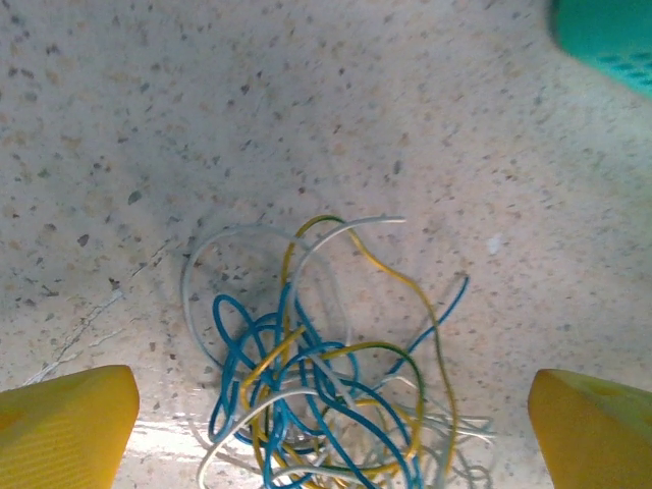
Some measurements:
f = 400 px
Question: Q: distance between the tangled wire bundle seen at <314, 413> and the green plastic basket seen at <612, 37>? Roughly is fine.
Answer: About 7 inches

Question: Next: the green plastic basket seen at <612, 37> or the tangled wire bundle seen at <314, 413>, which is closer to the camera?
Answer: The tangled wire bundle

